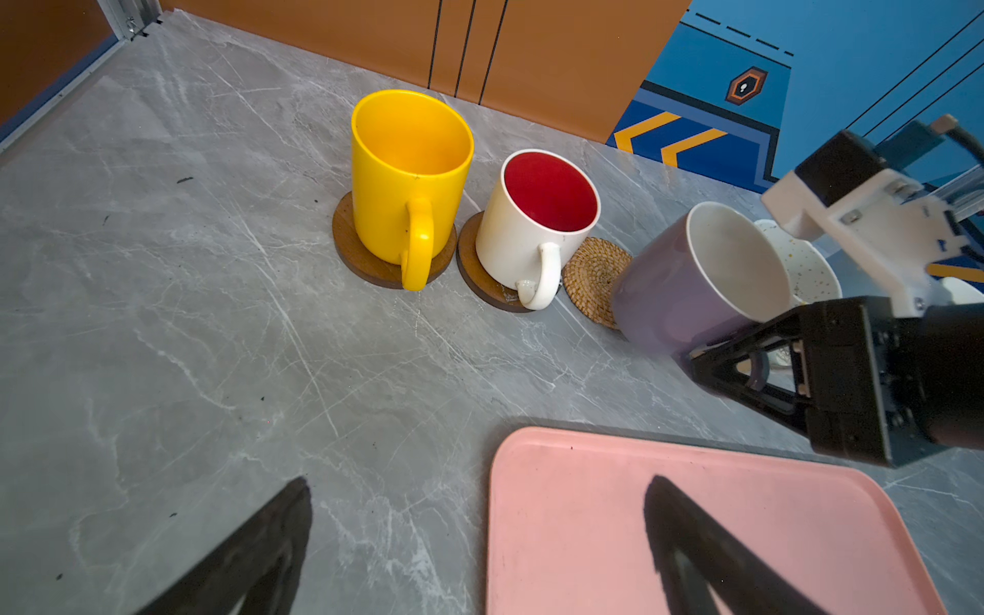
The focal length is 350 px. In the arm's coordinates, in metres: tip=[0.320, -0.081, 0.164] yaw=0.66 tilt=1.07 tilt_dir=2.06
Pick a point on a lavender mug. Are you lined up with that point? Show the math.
Lavender mug: pixel (670, 298)
Where the gripper would land, going straight down: (406, 526)
Offset right in the picture ≈ 0.159 m
Offset up in the picture ≈ 0.123 m
Picture right, in the arm's axes = (cos(yaw), sin(yaw)) = (cos(0.66), sin(0.66)) = (0.790, 0.613)
Picture up, in the arm's axes = (-sin(yaw), cos(yaw)) = (-0.613, 0.790)
Move = offset right * picture right + offset up * picture up = 0.159 * (0.790, 0.613) + 0.123 * (-0.613, 0.790) = (0.050, 0.195) m
New position = tip + move = (0.320, -0.081) + (0.050, 0.195) = (0.370, 0.114) m
Length of the move = sqrt(0.050^2 + 0.195^2) = 0.201 m
Lined up (within 0.02 m)? 0.201 >= 0.02, so no
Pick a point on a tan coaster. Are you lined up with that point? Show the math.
Tan coaster: pixel (590, 278)
Where the gripper would land, going straight down: (406, 526)
Offset right in the picture ≈ 0.167 m
Offset up in the picture ≈ 0.203 m
Picture right, in the arm's axes = (cos(yaw), sin(yaw)) = (cos(0.66), sin(0.66)) = (0.790, 0.613)
Picture up, in the arm's axes = (-sin(yaw), cos(yaw)) = (-0.613, 0.790)
Move = offset right * picture right + offset up * picture up = 0.167 * (0.790, 0.613) + 0.203 * (-0.613, 0.790) = (0.007, 0.263) m
New position = tip + move = (0.320, -0.081) + (0.007, 0.263) = (0.327, 0.182) m
Length of the move = sqrt(0.007^2 + 0.263^2) = 0.263 m
Lined up (within 0.02 m)? 0.263 >= 0.02, so no
